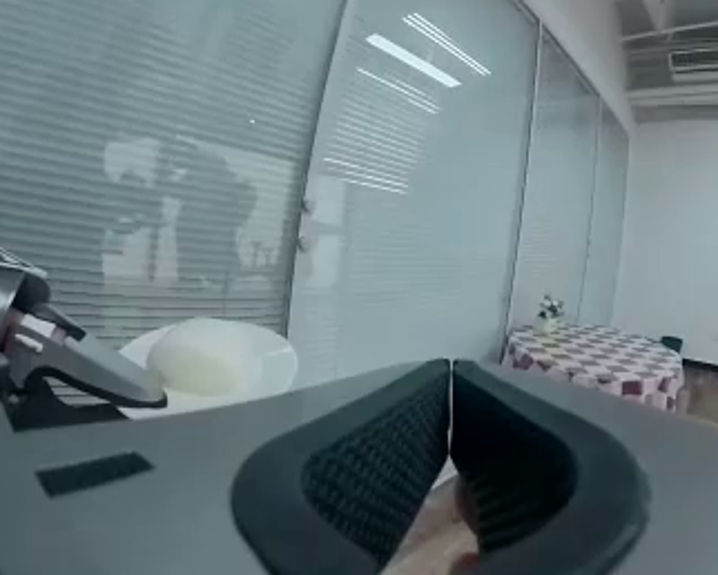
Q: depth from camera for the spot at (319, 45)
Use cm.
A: 79.5 cm
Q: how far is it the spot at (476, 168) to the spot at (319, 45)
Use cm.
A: 77.6 cm
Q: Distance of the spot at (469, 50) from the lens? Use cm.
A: 107.8 cm
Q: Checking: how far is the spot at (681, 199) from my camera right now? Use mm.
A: 2338 mm
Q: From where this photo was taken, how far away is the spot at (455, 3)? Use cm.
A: 98.0 cm
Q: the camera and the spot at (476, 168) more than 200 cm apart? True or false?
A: False
